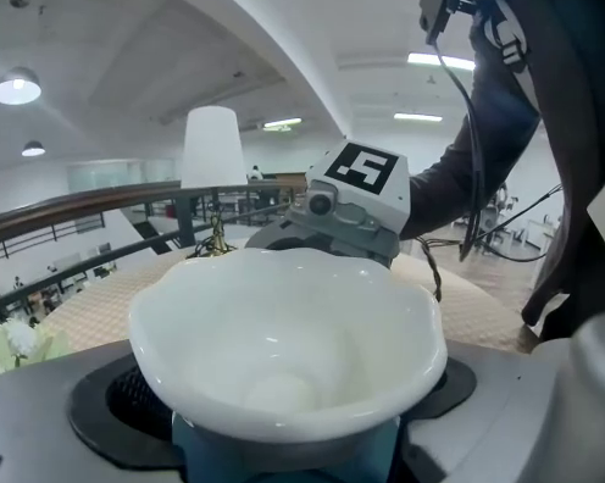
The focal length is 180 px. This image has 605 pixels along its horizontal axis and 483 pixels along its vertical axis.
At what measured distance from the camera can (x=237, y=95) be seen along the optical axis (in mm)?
3562

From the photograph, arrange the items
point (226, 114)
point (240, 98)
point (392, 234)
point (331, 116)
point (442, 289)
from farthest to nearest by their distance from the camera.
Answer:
point (240, 98)
point (331, 116)
point (442, 289)
point (226, 114)
point (392, 234)

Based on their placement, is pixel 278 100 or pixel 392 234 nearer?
pixel 392 234

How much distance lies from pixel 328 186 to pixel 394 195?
0.175 feet

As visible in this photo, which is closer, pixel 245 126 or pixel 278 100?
pixel 278 100

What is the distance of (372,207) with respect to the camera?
14.7 cm

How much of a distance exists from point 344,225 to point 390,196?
43 mm

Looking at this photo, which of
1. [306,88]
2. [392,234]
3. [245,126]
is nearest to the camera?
[392,234]

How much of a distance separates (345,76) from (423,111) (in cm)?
241.1

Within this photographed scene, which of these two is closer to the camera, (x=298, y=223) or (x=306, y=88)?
(x=298, y=223)

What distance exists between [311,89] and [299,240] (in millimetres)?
2479

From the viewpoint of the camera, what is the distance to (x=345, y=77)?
3055mm

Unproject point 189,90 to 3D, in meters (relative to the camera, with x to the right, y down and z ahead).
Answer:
(-2.409, -3.407, 2.969)

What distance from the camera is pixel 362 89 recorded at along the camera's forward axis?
11.338 feet

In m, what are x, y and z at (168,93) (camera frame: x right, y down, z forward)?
(-2.885, -3.384, 2.829)

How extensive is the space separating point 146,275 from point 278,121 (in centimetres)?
585.8

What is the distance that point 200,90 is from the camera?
3080 mm

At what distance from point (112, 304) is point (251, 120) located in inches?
252.06

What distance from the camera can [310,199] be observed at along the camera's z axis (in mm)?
152

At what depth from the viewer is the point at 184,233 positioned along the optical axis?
0.736 metres

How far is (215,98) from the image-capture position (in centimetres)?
351.4

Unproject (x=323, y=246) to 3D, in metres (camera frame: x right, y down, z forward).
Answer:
(0.018, 0.005, 0.158)

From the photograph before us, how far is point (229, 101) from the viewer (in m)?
3.822
